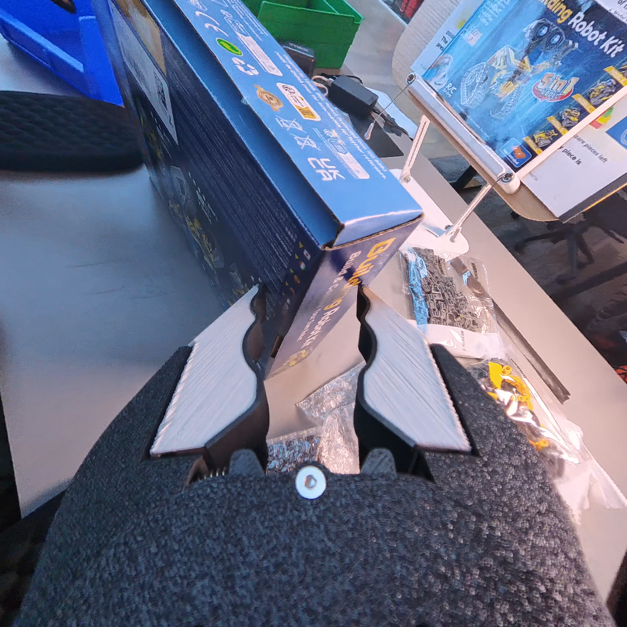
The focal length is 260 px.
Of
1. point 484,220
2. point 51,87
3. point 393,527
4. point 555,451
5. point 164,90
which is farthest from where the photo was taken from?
point 484,220

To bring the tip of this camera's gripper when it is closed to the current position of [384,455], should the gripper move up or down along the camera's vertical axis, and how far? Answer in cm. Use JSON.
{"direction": "down", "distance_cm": 4.7}

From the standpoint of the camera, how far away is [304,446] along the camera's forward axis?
8.77 inches

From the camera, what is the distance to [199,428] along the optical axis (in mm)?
66

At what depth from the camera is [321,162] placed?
0.11 meters

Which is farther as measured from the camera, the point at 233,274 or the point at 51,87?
the point at 51,87

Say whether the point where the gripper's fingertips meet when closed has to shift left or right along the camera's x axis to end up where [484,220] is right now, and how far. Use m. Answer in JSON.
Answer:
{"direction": "right", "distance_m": 1.243}

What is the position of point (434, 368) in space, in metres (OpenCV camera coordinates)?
(0.038, 0.018, 0.083)

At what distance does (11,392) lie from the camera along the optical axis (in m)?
0.22

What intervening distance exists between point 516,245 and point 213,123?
90.58 inches

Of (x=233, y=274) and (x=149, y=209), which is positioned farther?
(x=149, y=209)

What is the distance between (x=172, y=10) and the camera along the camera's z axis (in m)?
0.13

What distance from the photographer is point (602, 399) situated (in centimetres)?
42.4

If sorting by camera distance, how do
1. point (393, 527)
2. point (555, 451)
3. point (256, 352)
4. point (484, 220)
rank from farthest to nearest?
point (484, 220), point (555, 451), point (256, 352), point (393, 527)

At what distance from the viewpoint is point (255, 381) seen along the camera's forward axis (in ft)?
0.26

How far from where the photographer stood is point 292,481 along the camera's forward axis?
0.05 m

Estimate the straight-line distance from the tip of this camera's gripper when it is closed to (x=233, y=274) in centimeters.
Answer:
7.7

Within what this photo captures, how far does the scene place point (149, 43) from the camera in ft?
0.49

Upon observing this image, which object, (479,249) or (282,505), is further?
(479,249)

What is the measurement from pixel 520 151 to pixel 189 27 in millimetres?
343

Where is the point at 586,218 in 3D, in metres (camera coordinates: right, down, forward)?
(1.769, -0.618, 1.707)

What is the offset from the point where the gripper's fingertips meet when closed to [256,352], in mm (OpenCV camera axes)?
(-23, 30, -48)

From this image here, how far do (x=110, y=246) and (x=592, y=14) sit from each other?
1.799 ft

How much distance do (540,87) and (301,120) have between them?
0.34 meters

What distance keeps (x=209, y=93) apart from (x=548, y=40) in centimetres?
38.2

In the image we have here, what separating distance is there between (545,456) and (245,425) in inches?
15.05

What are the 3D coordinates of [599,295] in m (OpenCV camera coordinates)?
(1.960, -0.124, 1.804)
